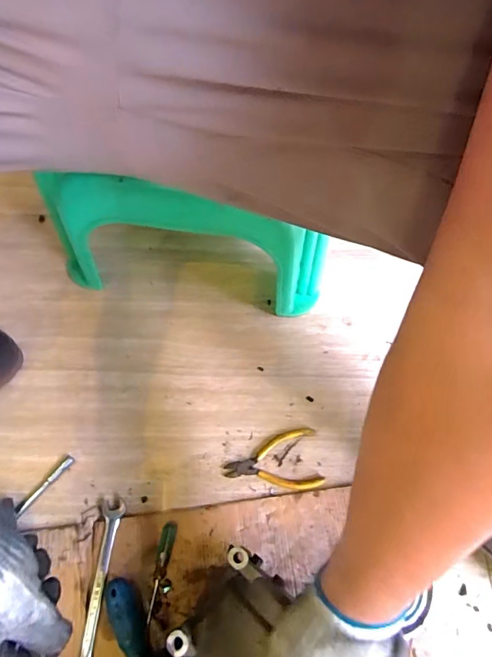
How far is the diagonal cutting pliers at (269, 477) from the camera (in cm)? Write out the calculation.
Opposite edges: (222, 467), (324, 480)
Physical size parallel to the image plane ≈ 12.2 cm
Size in pixels = sqrt((324 - 222)^2 + (480 - 467)^2) = 103 px
Focal length ≈ 420 px
Distance from the camera = focal length * physical size / size in pixels = 420 * 12.2 / 103 = 49.7 cm
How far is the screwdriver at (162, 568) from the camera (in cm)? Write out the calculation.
Opposite edges: (169, 521), (149, 627)
Physical size parallel to the image plane ≈ 11.3 cm
Size in pixels = sqrt((169 - 149)^2 + (627 - 521)^2) = 108 px
Distance from the camera = focal length * physical size / size in pixels = 420 * 11.3 / 108 = 43.9 cm
